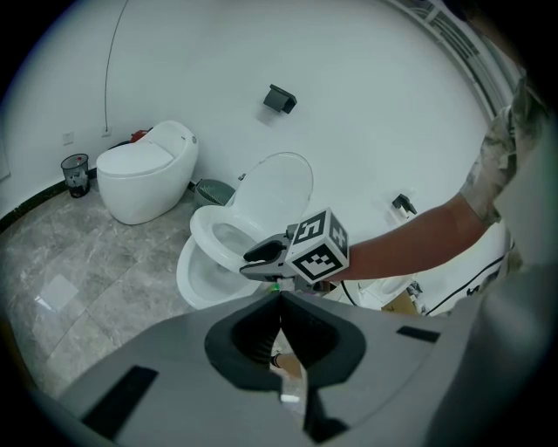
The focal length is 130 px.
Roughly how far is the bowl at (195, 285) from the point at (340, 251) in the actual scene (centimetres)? Straight line: 48 centimetres.
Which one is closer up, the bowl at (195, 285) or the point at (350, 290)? The bowl at (195, 285) is closest.
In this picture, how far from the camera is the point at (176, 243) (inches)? 30 inches.
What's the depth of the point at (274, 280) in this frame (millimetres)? The depth is 227 millimetres.
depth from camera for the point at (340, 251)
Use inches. Depth: 6 inches.
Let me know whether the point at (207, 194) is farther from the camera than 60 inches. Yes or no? No
